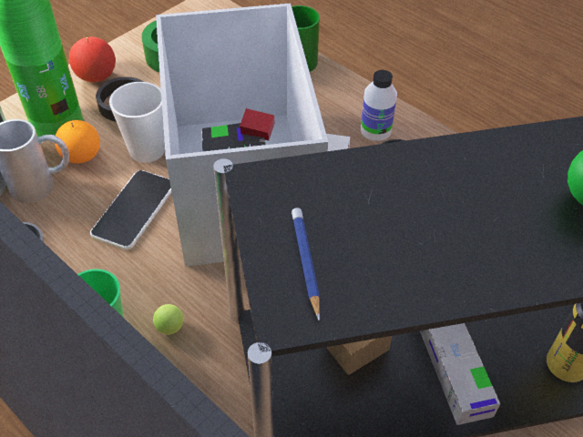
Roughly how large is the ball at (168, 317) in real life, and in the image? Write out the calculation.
True span ≈ 3.8 cm
Endpoints: (168, 304), (168, 333)
Apparent span = 333 - 304 = 29 px
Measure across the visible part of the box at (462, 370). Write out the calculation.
True span ≈ 5.7 cm
Endpoints: (439, 380), (482, 363)
Apparent span = √((482 - 439)² + (380 - 363)²) = 46 px
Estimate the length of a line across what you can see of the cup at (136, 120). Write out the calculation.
True span ≈ 12.5 cm
Endpoints: (134, 82), (139, 161)
Apparent span = √((139 - 134)² + (161 - 82)²) = 79 px
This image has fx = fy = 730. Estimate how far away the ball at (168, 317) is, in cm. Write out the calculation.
Distance from the camera = focal length · true span / apparent span = 730 · 3.8 / 29 = 95.7 cm
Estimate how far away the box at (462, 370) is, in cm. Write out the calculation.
Distance from the camera = focal length · true span / apparent span = 730 · 5.7 / 46 = 90.5 cm
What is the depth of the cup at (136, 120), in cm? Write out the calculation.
Distance from the camera = focal length · true span / apparent span = 730 · 12.5 / 79 = 115.5 cm
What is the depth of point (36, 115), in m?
1.171
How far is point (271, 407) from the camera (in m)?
0.700
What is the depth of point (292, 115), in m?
1.171
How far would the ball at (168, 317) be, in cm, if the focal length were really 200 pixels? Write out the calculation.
Distance from the camera = focal length · true span / apparent span = 200 · 3.8 / 29 = 26.2 cm
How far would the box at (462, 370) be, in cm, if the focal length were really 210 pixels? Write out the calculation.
Distance from the camera = focal length · true span / apparent span = 210 · 5.7 / 46 = 26.0 cm
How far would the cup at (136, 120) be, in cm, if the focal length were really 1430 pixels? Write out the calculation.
Distance from the camera = focal length · true span / apparent span = 1430 · 12.5 / 79 = 226.3 cm
